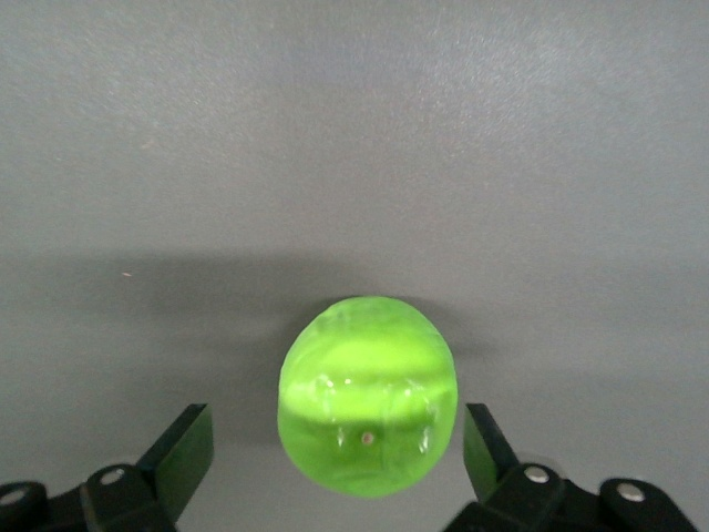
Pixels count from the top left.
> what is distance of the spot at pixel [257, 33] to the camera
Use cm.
18.9 centimetres
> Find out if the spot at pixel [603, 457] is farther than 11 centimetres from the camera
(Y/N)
Y
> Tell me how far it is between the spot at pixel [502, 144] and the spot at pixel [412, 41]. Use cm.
6.1 centimetres
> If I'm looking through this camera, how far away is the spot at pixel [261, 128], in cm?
19.7 centimetres
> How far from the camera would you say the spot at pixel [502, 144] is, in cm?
19.7 centimetres
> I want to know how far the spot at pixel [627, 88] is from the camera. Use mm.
192 millimetres
